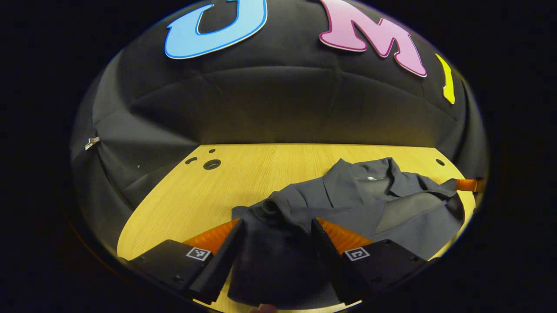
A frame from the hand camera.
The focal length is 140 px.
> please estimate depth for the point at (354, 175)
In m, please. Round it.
0.26 m.
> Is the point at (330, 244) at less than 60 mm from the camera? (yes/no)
No.
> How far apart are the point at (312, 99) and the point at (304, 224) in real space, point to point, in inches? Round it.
12 in.
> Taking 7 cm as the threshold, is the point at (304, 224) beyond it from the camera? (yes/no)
Yes.
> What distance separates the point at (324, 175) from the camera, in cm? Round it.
29 cm.
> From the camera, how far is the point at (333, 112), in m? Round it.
0.33 m.
